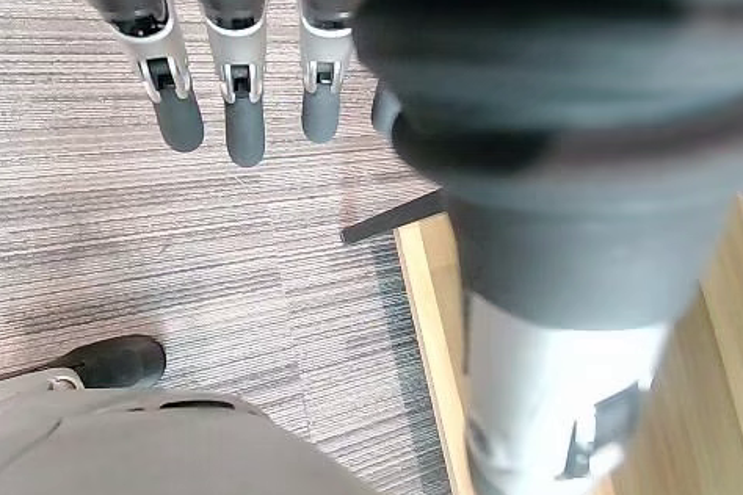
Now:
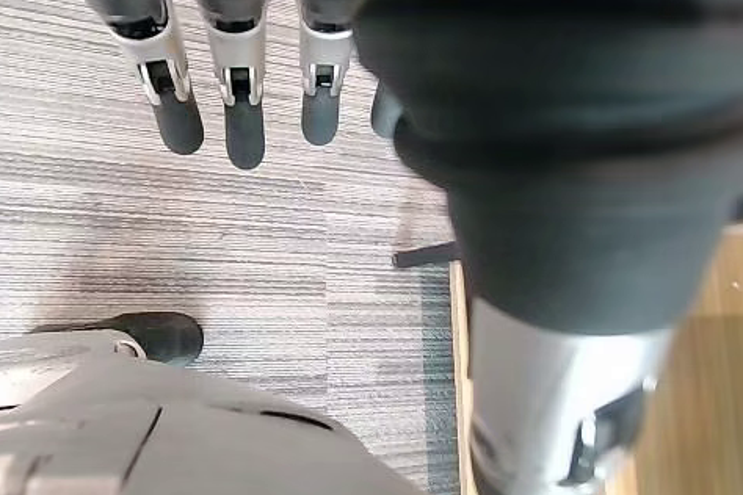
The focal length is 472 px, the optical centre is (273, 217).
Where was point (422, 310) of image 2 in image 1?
[378, 280]
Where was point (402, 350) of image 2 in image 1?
[365, 322]
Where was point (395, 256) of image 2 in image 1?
[343, 232]
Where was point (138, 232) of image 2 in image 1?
[75, 262]
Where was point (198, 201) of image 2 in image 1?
[132, 217]
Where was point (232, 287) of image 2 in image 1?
[186, 297]
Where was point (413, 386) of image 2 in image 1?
[382, 353]
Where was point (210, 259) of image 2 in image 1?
[157, 273]
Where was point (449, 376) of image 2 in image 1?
[414, 337]
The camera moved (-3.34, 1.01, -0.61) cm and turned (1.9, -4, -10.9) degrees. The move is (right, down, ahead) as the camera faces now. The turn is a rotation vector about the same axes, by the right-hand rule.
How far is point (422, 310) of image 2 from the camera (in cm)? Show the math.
In image 1: (378, 280)
Lens distortion: small
Corrected for the turn = (378, 280) rotated by (-1.9, 4, 10.9) degrees = (398, 320)
Shift in x = 398 − 422 = -24 px
Pixels from centre = 398 − 273 = 125 px
Depth = (focal length × move right − pixels from centre × move ahead) / shift = (472 × (-3.34) − 125 × (-0.61)) / (-24) = (-1576.48 − (-76.25)) / (-24) = -1500.23 / (-24) = 62.5 cm
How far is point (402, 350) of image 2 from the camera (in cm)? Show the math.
In image 1: (365, 322)
Lens distortion: small
Corrected for the turn = (365, 322) rotated by (-1.9, 4, 10.9) degrees = (377, 359)
Shift in x = 377 − 402 = -25 px
Pixels from centre = 377 − 273 = 104 px
Depth = (focal length × move right − pixels from centre × move ahead) / shift = (472 × (-3.34) − 104 × (-0.61)) / (-25) = (-1576.48 − (-63.44)) / (-25) = -1513.04 / (-25) = 60.5 cm
